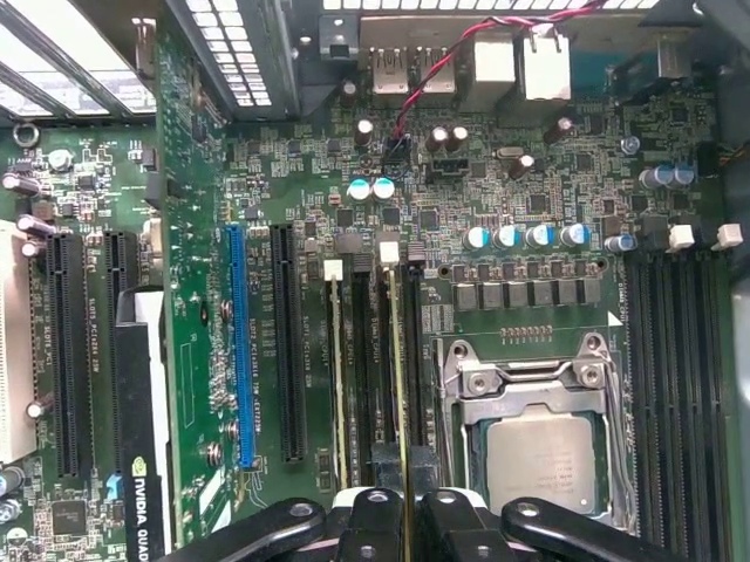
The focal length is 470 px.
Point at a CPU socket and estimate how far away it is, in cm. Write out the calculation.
Position in the image: (539, 450)
Opposite edges: (444, 437), (624, 429)
Size in pixels = sqrt((624 - 444)^2 + (437 - 429)^2) = 180 px
True size: about 7.4 cm
Depth = focal length * true size / size in pixels = 470 * 7.4 / 180 = 19.3 cm
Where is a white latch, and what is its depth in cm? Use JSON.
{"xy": [389, 248], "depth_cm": 16.6}
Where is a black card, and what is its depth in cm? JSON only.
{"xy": [142, 423], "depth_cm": 11.1}
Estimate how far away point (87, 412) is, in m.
0.174
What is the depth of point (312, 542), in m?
0.094
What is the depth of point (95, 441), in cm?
17.6
